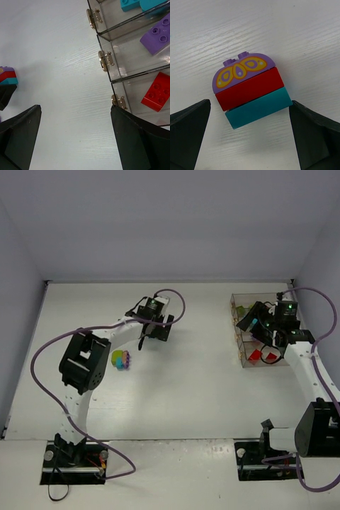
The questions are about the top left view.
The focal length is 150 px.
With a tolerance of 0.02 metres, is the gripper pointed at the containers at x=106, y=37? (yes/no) no
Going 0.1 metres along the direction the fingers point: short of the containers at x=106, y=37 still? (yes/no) yes
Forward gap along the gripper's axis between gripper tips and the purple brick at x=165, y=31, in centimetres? 11.0 centimetres ahead.
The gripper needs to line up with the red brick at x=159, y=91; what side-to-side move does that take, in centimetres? It's 13.3 centimetres to the right.
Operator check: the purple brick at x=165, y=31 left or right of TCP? For the purple brick at x=165, y=31, it's right.
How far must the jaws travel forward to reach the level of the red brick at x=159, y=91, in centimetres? 6.4 centimetres more.
